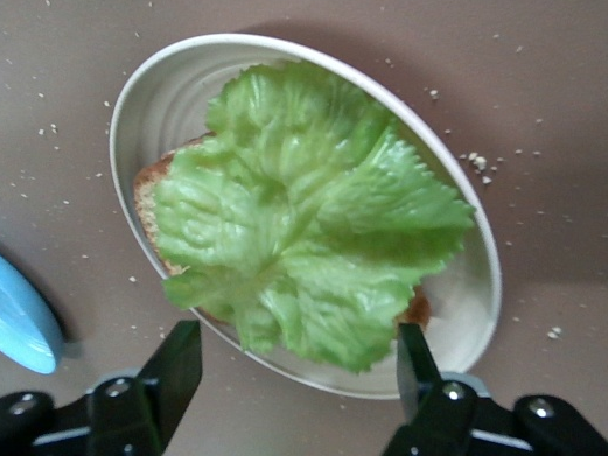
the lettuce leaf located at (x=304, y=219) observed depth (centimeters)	17.3
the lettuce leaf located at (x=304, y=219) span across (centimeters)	11.1
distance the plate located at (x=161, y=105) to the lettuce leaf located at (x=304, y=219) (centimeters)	9.3
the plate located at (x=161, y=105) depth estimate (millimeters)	210
